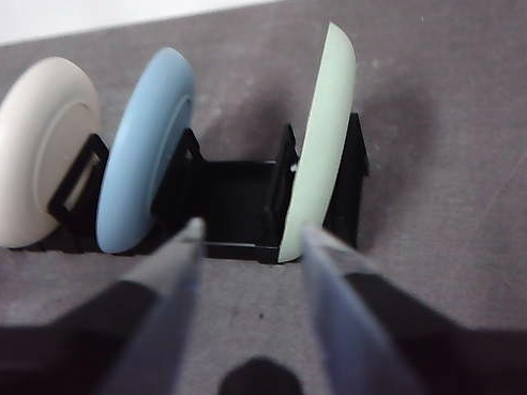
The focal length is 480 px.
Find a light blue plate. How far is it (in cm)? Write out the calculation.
Pixel: (156, 117)
Endpoints: (106, 252), (181, 54)
Apparent span = √((181 - 106)² + (252 - 54)²) = 212 px
Actual span ≈ 18.5 cm
Depth = focal length · actual span / apparent span = 480 · 18.5 / 212 = 41.9 cm
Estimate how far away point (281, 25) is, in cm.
73.4
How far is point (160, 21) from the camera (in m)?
0.863
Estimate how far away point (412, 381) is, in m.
0.068
